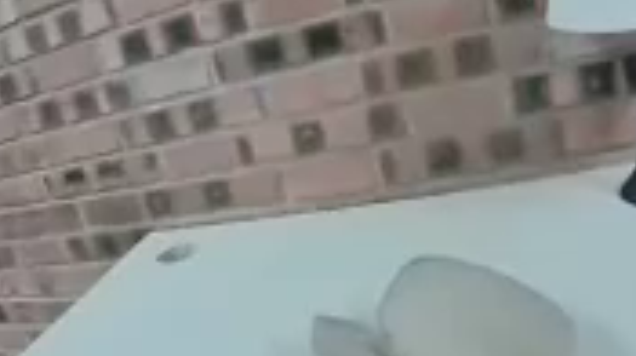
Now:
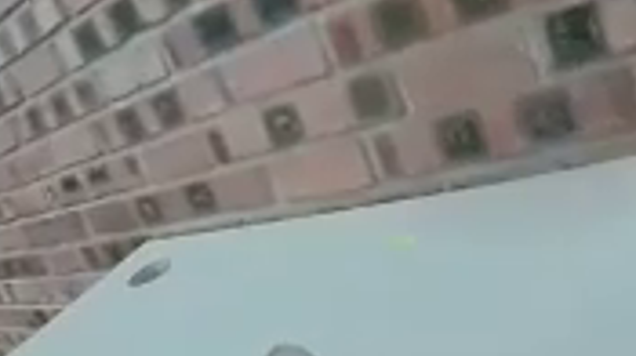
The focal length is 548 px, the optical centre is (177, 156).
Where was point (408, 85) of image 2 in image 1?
[412, 115]
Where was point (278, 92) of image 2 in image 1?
[309, 111]
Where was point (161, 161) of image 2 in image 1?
[184, 160]
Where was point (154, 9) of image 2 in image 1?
[212, 30]
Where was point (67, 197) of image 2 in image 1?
[65, 189]
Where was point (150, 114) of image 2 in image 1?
[183, 118]
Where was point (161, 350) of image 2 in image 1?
[240, 299]
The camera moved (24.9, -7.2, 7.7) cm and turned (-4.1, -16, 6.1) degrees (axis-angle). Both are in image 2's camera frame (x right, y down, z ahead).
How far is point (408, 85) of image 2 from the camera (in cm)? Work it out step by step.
Same point in image 1: (412, 115)
Lens distortion: too large to triangulate
Depth by eye ≈ 46.7 cm
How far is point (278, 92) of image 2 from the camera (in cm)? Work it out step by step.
Same point in image 1: (309, 111)
Lens distortion: small
Without the rotation = (309, 111) rotated by (4.1, 16, -6.1) degrees = (481, 39)
Shift in x = 481 - 278 = 203 px
Pixels from centre = 481 - 177 = 304 px
Depth = (focal length × move right - pixels from centre × move ahead) / shift = (548 × 24.9 - 304 × 7.7) / 203 = (13645.2 - 2340.8) / 203 = 11304.4 / 203 = 55.7 cm
